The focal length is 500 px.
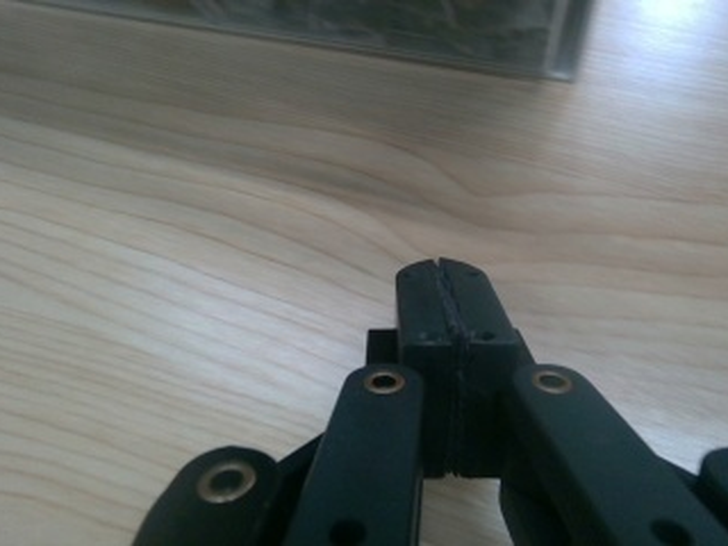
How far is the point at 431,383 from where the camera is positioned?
7.8cm

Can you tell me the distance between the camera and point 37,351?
0.128 m

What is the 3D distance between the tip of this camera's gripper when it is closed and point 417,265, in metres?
0.017

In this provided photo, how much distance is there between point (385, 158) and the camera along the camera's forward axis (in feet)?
0.491

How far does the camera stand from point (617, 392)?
10.4 centimetres

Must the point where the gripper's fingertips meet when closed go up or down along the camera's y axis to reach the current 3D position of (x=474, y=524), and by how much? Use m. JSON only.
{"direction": "down", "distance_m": 0.037}

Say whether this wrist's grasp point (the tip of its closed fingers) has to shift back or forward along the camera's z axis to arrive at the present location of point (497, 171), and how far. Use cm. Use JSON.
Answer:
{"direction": "forward", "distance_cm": 3.0}

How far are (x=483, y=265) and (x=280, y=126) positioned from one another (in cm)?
8.3

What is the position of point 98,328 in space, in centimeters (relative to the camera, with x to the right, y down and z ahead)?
(-6.7, 1.4, 12.9)

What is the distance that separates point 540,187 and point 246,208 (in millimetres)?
84

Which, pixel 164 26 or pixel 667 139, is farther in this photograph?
pixel 164 26

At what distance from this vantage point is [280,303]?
12.6cm

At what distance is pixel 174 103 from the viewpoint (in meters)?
0.177

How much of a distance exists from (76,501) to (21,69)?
17.5cm

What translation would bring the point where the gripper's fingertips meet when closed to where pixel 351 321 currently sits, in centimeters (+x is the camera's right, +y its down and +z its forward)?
(-1.9, 0.6, 1.0)

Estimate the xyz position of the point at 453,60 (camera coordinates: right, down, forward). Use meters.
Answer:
(0.030, -0.072, 0.164)

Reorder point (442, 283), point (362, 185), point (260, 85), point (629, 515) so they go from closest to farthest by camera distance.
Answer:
point (629, 515) → point (442, 283) → point (362, 185) → point (260, 85)

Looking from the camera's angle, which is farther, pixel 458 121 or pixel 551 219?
pixel 458 121

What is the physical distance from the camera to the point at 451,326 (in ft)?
0.264

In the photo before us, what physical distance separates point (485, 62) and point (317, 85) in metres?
0.058

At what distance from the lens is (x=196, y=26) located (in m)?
0.202

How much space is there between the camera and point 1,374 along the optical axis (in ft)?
0.411

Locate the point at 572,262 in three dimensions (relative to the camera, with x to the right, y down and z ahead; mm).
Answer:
(53, -3, 122)

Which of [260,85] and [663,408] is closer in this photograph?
[663,408]

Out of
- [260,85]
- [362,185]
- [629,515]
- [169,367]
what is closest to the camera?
[629,515]

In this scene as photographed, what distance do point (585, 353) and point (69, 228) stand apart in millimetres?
146

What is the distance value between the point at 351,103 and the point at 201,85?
57mm
